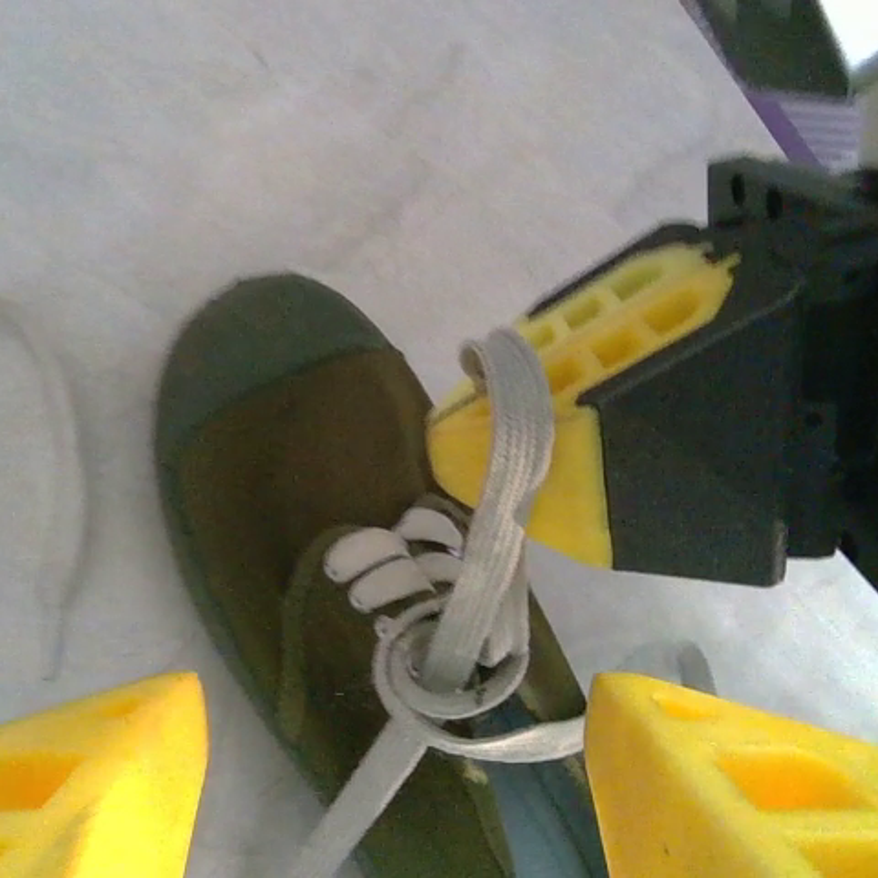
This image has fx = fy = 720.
> How deep is the green shoe relative to the fingertips, in the gripper's pointing direction? (Unit: millimeters)
126 millimeters
> Should the TCP slide left or right to align with the green shoe?
Left
